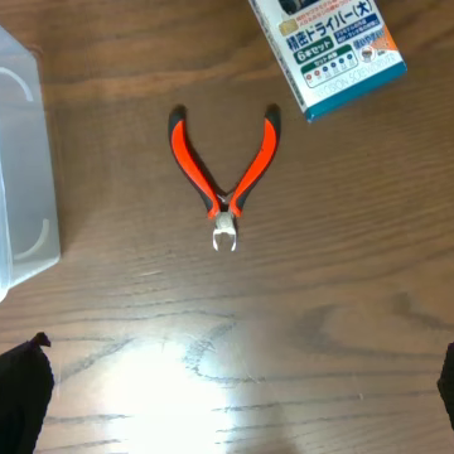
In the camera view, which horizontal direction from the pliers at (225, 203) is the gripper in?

Right

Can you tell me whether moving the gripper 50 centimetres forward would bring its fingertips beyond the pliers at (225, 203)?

Yep

